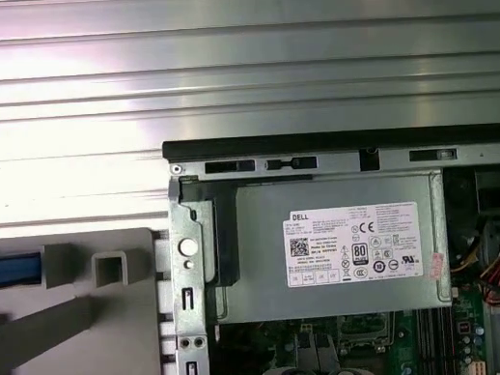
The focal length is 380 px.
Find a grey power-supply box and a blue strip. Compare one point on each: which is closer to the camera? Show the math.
Grey power-supply box: at (329, 247), depth ≈ 21.6 cm
Blue strip: at (11, 272), depth ≈ 29.3 cm
Comparison: 21.6 < 29.3
Closer: grey power-supply box
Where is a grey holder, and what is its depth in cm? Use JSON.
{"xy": [79, 345], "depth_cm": 35.9}
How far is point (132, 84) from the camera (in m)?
0.38
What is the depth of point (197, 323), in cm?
19.8
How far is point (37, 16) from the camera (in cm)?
37.7
